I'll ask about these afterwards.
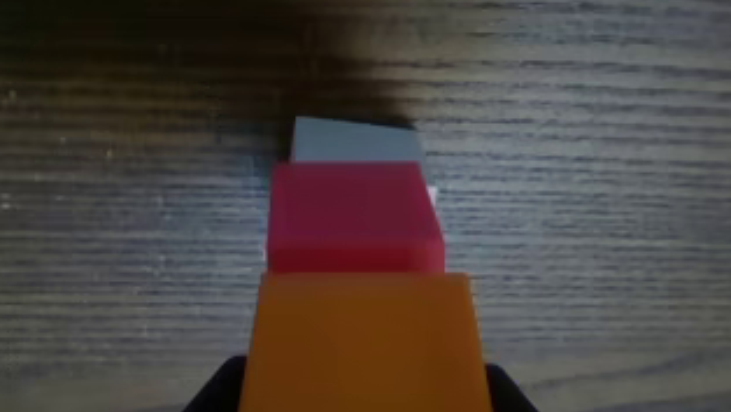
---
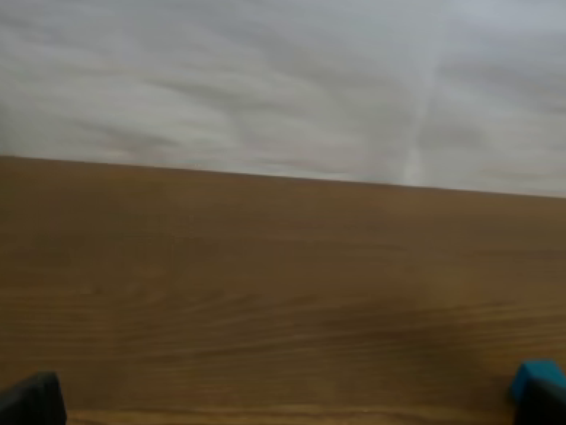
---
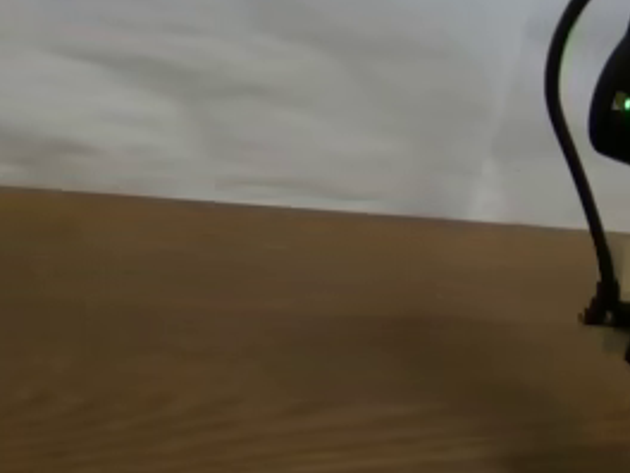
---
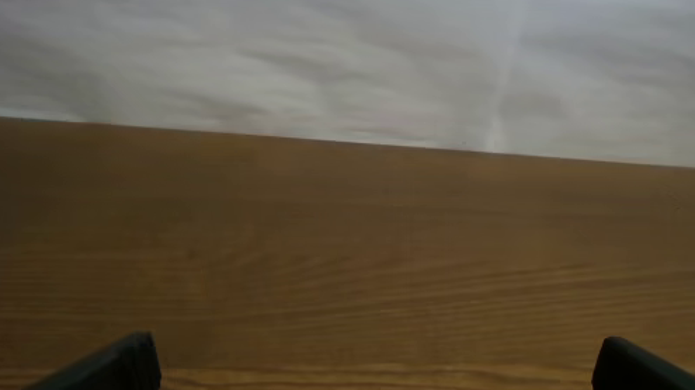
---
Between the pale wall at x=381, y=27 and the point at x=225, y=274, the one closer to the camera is the point at x=225, y=274.
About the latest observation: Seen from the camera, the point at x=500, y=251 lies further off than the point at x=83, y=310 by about 11.8 cm.
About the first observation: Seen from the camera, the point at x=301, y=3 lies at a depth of 14.2 cm.
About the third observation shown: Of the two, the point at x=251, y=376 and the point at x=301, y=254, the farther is the point at x=301, y=254.
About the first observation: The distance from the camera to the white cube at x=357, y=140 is 15.1 cm.
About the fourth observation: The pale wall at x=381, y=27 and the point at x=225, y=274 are 36.8 cm apart.
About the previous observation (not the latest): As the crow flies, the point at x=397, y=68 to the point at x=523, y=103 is 11.3 cm.
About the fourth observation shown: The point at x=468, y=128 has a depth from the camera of 65.1 cm.
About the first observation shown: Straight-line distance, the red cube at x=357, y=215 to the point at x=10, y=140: 8.1 cm.
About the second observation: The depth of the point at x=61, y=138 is 59.9 cm.
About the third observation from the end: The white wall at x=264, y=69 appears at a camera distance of 58.8 cm.
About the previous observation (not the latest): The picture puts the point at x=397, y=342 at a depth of 48.7 cm.
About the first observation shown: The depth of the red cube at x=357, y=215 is 11.2 cm.
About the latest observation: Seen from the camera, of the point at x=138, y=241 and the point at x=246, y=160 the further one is the point at x=246, y=160.
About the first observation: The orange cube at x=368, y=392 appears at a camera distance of 8.1 cm.
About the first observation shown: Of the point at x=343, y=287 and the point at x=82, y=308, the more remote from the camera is the point at x=82, y=308.
